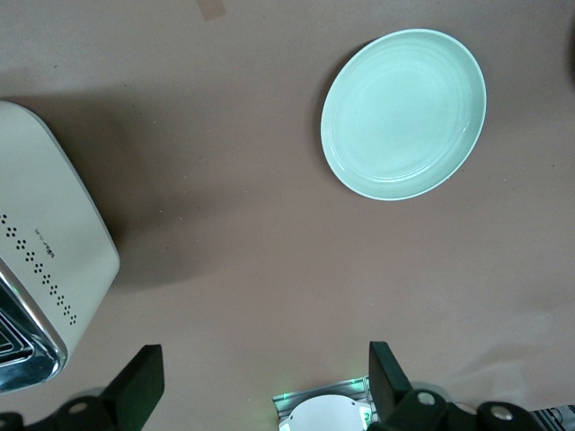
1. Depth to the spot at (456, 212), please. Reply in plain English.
Relative to the camera, the spot at (456, 212) sits at a depth of 50.2 centimeters.
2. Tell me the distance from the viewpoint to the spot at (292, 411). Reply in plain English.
The estimated depth of the spot at (292, 411) from the camera is 68.7 centimeters.
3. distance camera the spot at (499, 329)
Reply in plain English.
The camera is separated from the spot at (499, 329) by 63.4 centimeters.
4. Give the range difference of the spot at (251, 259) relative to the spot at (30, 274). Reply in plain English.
From the camera, the spot at (251, 259) is more distant than the spot at (30, 274) by 20.4 centimeters.
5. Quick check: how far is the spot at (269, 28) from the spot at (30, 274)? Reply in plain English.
In the real scene, the spot at (269, 28) and the spot at (30, 274) are separated by 33.0 centimeters, point to point.
